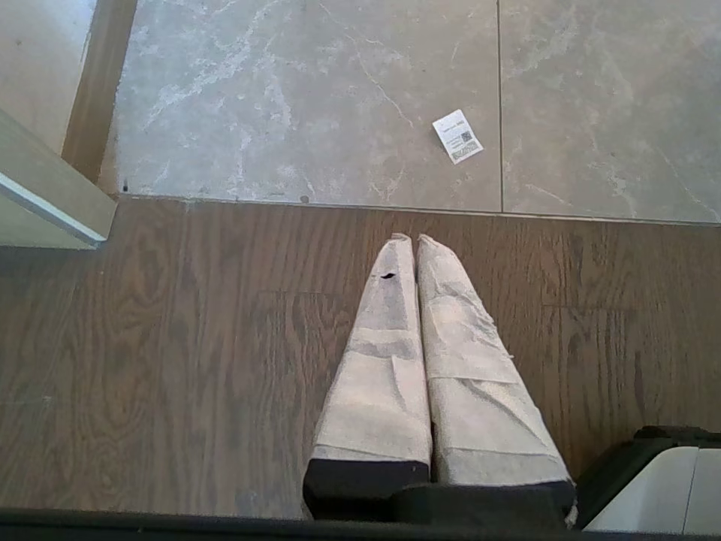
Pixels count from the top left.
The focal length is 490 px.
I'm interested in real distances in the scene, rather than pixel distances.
measured distance pixel [278, 356] to pixel [396, 64] = 48.7 cm
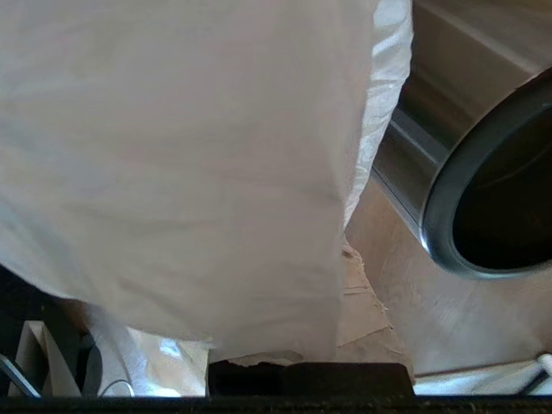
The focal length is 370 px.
measured distance pixel [424, 129] to pixel [501, 47] = 6.8 cm
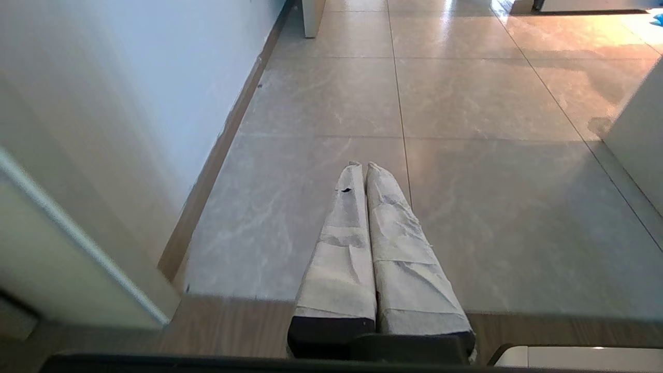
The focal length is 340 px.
measured distance pixel [206, 204] to pixel [259, 274] = 29.8 cm
